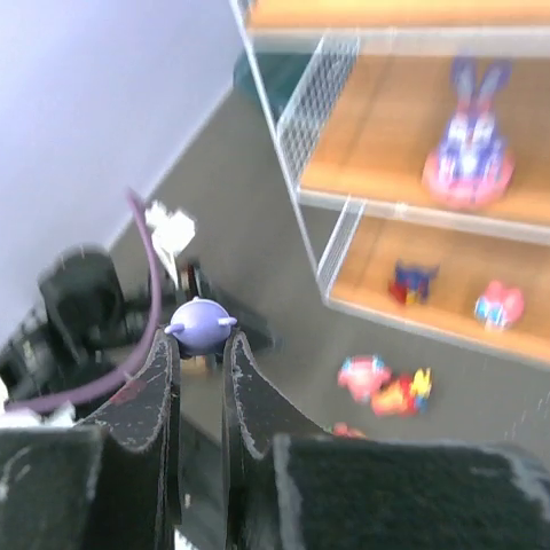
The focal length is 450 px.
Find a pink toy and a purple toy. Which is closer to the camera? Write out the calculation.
Pink toy: at (364, 372), depth: about 51.2 cm
Purple toy: at (202, 323), depth: about 13.6 cm
Comparison: 13.6 < 51.2
Closer to the camera: purple toy
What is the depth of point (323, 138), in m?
0.435
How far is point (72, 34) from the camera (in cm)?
66.6
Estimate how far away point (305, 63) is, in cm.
83.4
